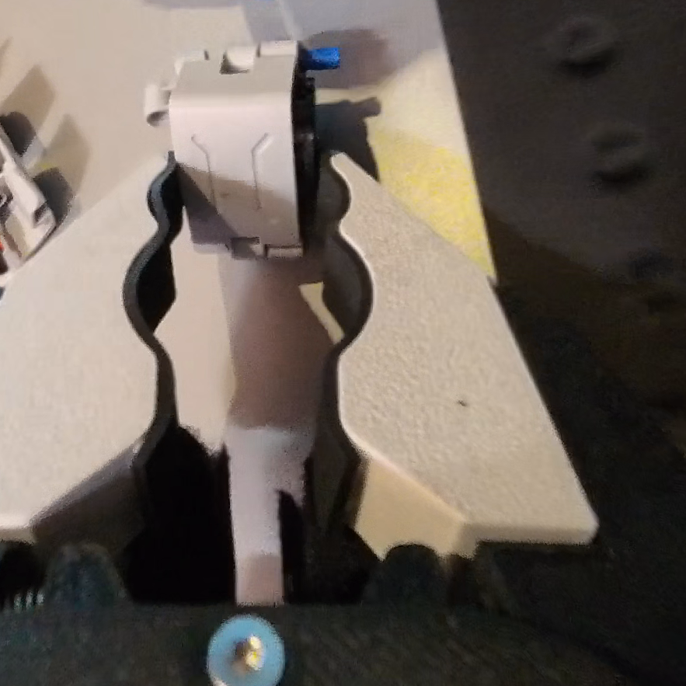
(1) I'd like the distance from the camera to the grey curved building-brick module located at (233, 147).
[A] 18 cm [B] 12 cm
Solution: [B] 12 cm
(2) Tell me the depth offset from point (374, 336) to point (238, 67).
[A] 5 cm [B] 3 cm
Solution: [B] 3 cm
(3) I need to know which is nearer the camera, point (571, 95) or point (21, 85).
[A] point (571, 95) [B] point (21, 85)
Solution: [A] point (571, 95)
